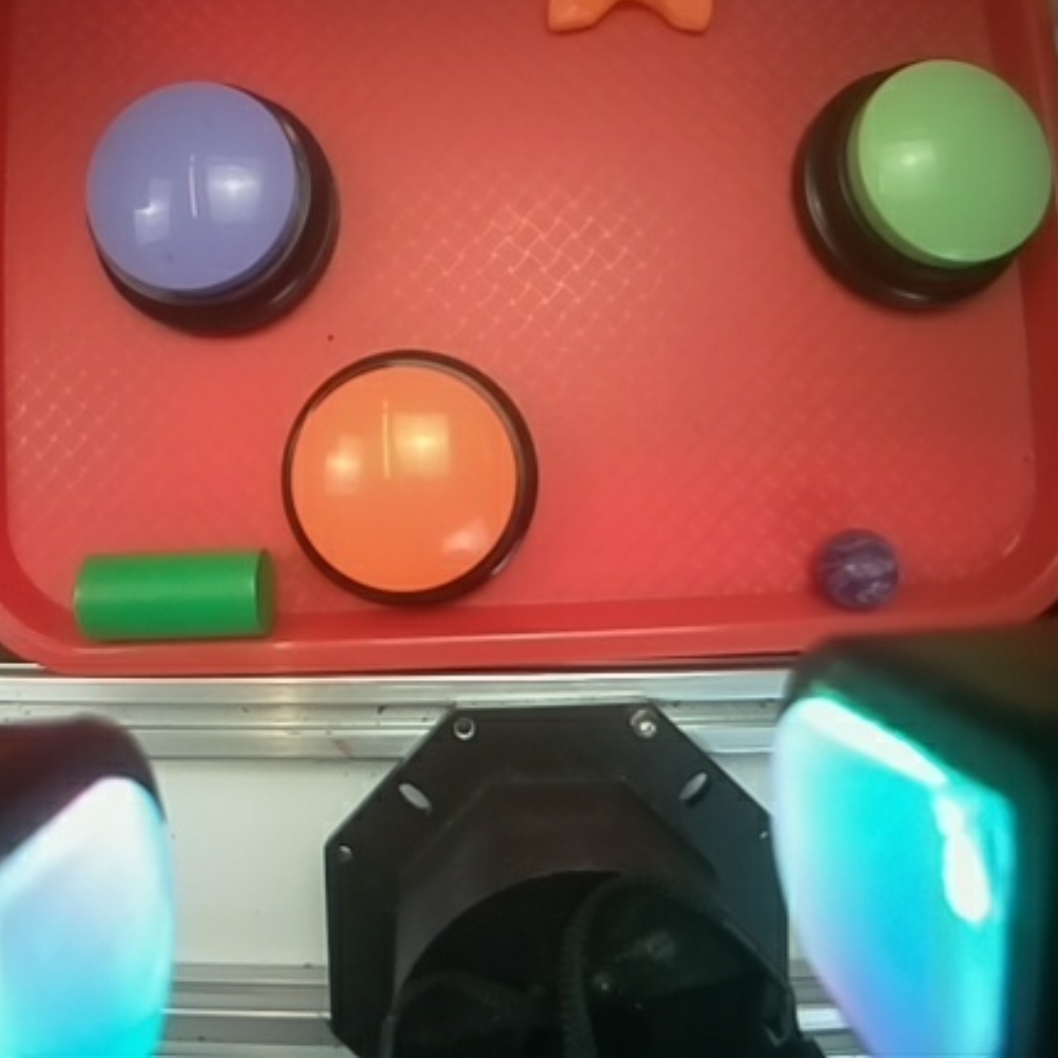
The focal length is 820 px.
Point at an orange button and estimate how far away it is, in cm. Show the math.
Pixel: (403, 474)
Edges: (284, 477), (533, 477)
Size in pixels = 533 − 284 = 249 px
Real size ≈ 8.1 cm
Depth = focal length × real size ÷ size in pixels = 820 × 8.1 ÷ 249 = 26.7 cm
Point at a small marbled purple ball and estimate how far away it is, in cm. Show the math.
Pixel: (859, 573)
Edges: (812, 570), (898, 570)
Size in pixels = 898 − 812 = 86 px
Real size ≈ 2.7 cm
Depth = focal length × real size ÷ size in pixels = 820 × 2.7 ÷ 86 = 25.7 cm
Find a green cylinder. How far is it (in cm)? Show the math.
Pixel: (176, 593)
Edges: (74, 600), (269, 594)
Size in pixels = √((269 − 74)² + (600 − 594)²) = 195 px
Real size ≈ 6.5 cm
Depth = focal length × real size ÷ size in pixels = 820 × 6.5 ÷ 195 = 27.3 cm
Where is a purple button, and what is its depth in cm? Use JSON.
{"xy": [200, 193], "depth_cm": 25.5}
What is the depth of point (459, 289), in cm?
29.2
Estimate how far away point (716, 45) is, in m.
0.296
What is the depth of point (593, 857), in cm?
21.4
